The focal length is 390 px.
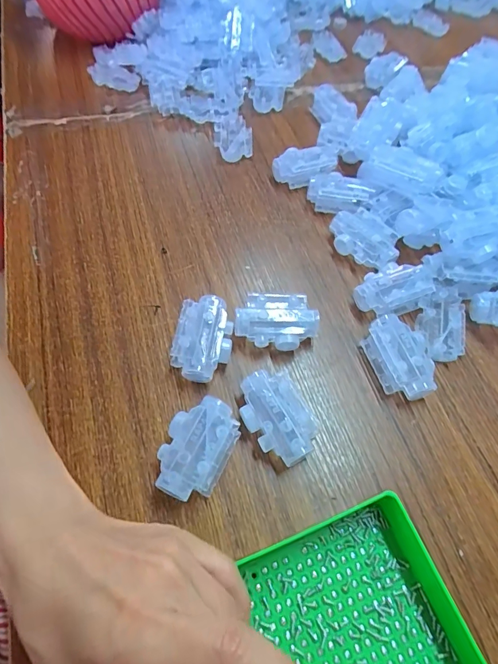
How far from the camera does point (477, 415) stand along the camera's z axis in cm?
31.4

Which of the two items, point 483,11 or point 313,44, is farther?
point 483,11

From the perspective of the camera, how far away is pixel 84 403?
0.985 ft

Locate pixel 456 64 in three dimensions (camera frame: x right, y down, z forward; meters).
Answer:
(0.252, -0.324, 0.470)

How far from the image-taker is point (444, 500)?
282 mm

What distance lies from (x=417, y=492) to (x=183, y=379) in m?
0.195

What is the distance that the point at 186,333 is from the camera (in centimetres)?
30.4

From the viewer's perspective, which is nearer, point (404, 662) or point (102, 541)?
point (102, 541)

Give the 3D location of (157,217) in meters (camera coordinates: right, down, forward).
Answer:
(-0.094, -0.117, 0.398)

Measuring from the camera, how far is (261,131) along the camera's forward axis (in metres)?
0.479

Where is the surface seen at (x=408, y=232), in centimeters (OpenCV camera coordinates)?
(15.0, -9.4, 36.5)

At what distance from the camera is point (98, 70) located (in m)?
0.477

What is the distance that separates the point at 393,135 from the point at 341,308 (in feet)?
0.671

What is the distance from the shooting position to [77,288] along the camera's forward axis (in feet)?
1.152

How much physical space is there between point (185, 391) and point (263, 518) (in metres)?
0.110

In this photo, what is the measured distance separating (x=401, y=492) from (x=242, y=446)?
4.76 inches

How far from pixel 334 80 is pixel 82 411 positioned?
20.92 inches

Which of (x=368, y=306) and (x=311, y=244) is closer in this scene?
(x=368, y=306)

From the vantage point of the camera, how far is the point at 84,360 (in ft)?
1.046

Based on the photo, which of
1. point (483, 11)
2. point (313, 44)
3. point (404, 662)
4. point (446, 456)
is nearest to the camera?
point (404, 662)

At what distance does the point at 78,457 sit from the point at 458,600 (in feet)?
0.904

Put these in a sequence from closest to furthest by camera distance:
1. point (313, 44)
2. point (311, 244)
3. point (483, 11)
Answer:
point (311, 244) < point (313, 44) < point (483, 11)

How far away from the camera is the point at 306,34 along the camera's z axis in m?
0.567
